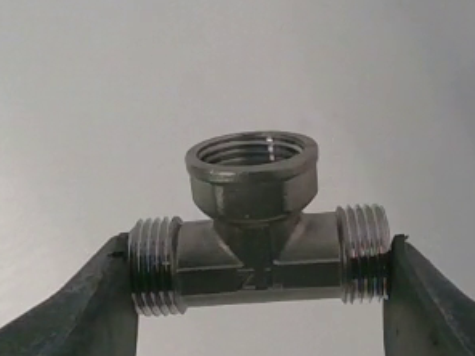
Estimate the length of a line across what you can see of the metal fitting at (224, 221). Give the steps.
Real size ≈ 5.1 cm
Edge pixels: (133, 228), (384, 210)
Size in pixels = sqrt((384 - 133)^2 + (228 - 210)^2) = 252 px
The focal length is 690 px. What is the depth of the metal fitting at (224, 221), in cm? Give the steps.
Distance from the camera = focal length * real size / size in pixels = 690 * 5.1 / 252 = 14.0 cm
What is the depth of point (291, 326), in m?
0.253
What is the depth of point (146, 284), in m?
0.135
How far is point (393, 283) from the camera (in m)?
0.133
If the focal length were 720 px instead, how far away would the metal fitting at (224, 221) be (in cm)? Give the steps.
Distance from the camera = focal length * real size / size in pixels = 720 * 5.1 / 252 = 14.6 cm
